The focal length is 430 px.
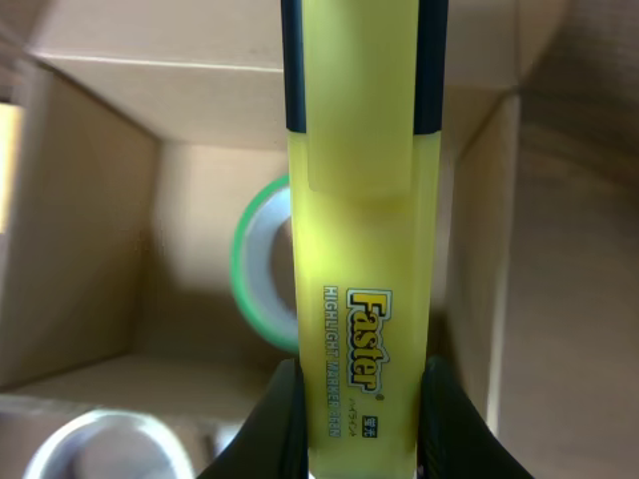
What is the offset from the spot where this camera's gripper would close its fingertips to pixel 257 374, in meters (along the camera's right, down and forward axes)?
(-0.043, 0.043, 0.157)

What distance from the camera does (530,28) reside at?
0.843 ft

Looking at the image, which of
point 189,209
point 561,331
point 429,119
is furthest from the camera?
point 189,209

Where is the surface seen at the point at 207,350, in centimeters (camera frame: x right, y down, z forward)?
(-6.6, 6.6, 26.3)

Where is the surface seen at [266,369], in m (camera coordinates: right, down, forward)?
(-0.030, 0.076, 0.257)

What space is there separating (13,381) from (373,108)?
0.655 ft

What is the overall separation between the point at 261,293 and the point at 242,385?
0.162 ft

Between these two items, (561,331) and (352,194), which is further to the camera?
(561,331)

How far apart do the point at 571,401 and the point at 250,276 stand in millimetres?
194

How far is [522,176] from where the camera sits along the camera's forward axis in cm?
25.0

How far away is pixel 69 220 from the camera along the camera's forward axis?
0.208 m

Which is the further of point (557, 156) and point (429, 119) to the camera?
point (557, 156)

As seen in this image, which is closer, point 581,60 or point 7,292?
point 7,292

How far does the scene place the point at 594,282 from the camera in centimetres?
23.8

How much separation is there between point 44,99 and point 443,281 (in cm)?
21.4

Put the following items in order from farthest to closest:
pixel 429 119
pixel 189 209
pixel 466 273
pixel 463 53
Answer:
pixel 189 209 > pixel 466 273 > pixel 463 53 > pixel 429 119

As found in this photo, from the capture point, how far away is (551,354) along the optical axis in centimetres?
23.8

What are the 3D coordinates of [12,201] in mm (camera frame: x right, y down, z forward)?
(-119, -15, 179)

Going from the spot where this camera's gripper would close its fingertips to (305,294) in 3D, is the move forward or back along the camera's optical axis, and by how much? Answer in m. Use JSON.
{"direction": "back", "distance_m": 0.026}

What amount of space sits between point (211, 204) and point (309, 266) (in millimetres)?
217

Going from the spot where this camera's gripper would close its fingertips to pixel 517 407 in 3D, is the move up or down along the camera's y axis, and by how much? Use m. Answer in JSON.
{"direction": "down", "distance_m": 0.062}

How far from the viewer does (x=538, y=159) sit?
249mm

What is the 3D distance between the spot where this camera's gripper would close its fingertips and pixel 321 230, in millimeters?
48

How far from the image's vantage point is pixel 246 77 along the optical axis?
0.178 metres

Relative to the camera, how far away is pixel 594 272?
0.239 meters

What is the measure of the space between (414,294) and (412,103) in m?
0.028

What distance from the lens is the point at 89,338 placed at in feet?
0.750
